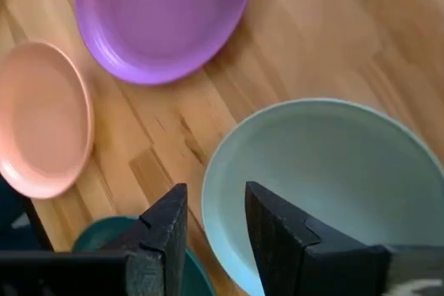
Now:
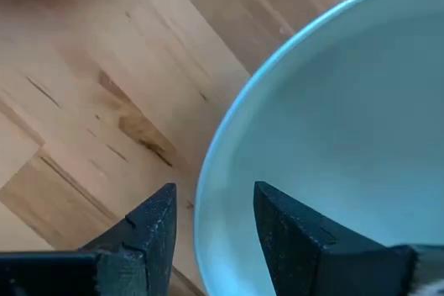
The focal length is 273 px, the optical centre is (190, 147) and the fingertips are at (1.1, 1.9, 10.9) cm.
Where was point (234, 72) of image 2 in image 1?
[232, 125]
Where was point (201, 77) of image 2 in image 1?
[219, 127]
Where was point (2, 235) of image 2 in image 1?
[125, 183]
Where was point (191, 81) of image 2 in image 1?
[216, 128]
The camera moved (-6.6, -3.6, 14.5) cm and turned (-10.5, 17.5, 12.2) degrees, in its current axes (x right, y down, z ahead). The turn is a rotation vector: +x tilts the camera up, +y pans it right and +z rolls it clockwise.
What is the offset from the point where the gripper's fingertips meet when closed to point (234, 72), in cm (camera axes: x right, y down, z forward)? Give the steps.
In image 1: (232, 125)
Lens distortion: small
Corrected for the turn = (232, 125) rotated by (10.5, -17.5, -12.2) degrees = (137, 73)
Disparity in x = 137 - 234 = -97 px
Pixels from centre = 137 - 190 = -53 px
Depth = (focal length × move right - pixels from centre × move ahead) / disparity = (273 × (-6.6) - (-53) × 14.5) / (-97) = (-1801.8 - (-768.5)) / (-97) = -1033.3 / (-97) = 10.7 cm
Right of the camera = (x - centre x) × depth / focal length = (234 - 190) × 10.7 / 273 = 1.7 cm
Down from the camera = (y - centre y) × depth / focal length = (72 - 147) × 10.7 / 273 = -2.9 cm
Offset = (right, down, depth) - fingertips = (1.7, -2.9, 10.7) - (1.1, 1.9, 10.9) = (0.6, -4.8, -0.2) cm
Is that point where the fingertips would close? no
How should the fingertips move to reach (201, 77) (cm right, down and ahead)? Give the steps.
In image 1: (219, 127)
Lens distortion: small
Corrected for the turn = (219, 127) rotated by (10.5, -17.5, -12.2) degrees = (124, 78)
Disparity in x = 124 - 201 = -77 px
Pixels from centre = 124 - 190 = -66 px
Depth = (focal length × move right - pixels from centre × move ahead) / disparity = (273 × (-6.6) - (-66) × 14.5) / (-77) = (-1801.8 - (-957)) / (-77) = -844.8 / (-77) = 11.0 cm
Right of the camera = (x - centre x) × depth / focal length = (201 - 190) × 11.0 / 273 = 0.4 cm
Down from the camera = (y - centre y) × depth / focal length = (77 - 147) × 11.0 / 273 = -2.8 cm
Offset = (right, down, depth) - fingertips = (0.4, -2.8, 11.0) - (1.1, 1.9, 10.9) = (-0.7, -4.7, 0.1) cm
Is that point where the fingertips would close? no
